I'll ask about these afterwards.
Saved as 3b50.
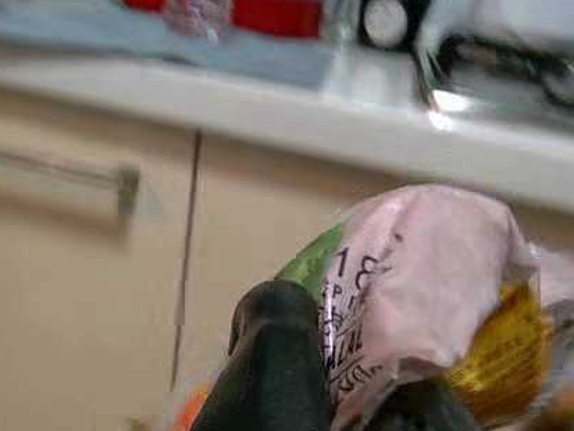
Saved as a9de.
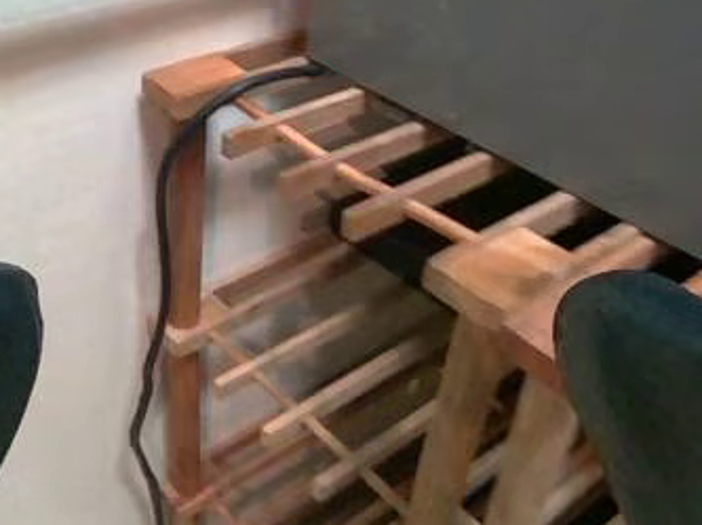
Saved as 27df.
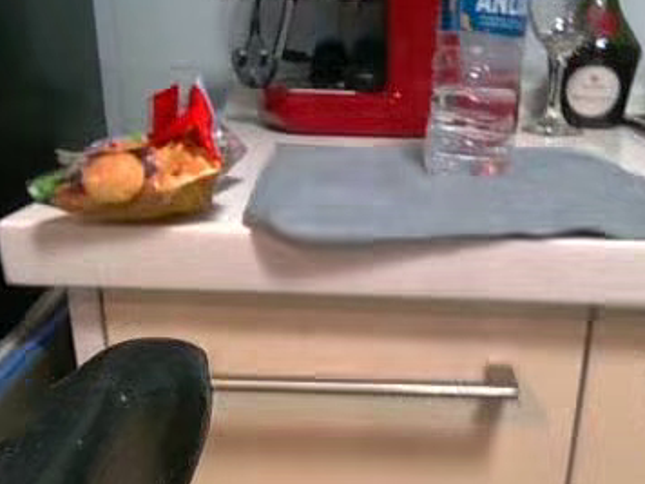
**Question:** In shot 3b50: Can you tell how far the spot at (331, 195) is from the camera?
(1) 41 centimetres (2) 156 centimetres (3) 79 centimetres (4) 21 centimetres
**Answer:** 1

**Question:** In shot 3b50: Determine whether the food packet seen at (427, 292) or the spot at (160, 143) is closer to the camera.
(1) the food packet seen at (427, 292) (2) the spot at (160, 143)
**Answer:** 1

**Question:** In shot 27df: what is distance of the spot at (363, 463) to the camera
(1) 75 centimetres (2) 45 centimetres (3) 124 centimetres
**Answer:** 2

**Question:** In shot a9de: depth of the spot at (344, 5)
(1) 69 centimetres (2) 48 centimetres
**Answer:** 2

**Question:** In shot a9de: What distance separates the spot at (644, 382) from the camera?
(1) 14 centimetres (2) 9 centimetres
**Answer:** 2

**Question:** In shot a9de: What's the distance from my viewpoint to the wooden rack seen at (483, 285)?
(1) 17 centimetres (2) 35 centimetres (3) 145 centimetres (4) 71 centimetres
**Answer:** 2

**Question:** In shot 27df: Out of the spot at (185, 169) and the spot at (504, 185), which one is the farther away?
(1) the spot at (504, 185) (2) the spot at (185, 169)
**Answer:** 1

